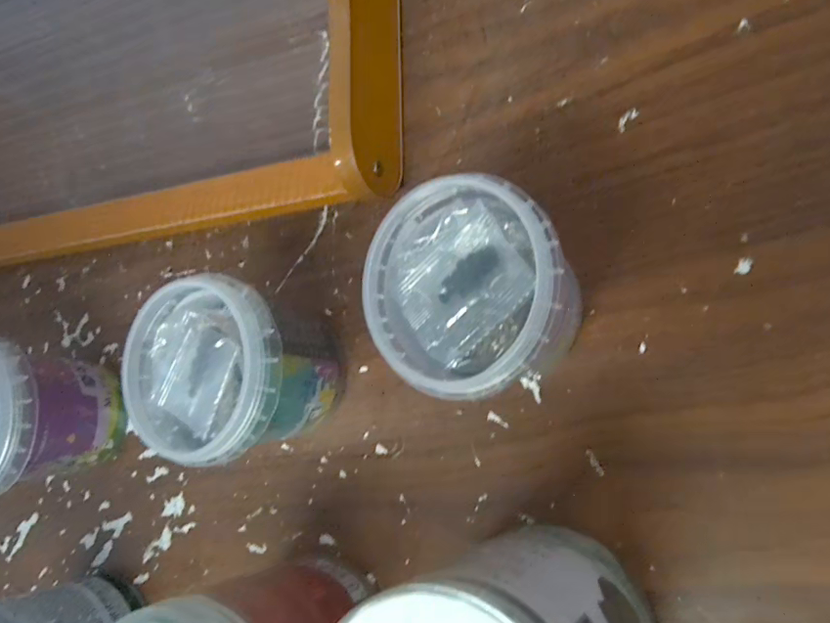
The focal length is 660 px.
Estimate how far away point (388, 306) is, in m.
0.222
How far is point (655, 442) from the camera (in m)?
0.250
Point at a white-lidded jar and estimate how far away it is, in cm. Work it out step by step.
Pixel: (468, 283)
Opposite edges: (419, 186), (508, 384)
Apparent size = sqrt((508 - 419)^2 + (384 - 186)^2) = 217 px
True size ≈ 6.9 cm
Distance from the camera = focal length * true size / apparent size = 660 * 6.9 / 217 = 21.0 cm
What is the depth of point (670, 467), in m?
0.248
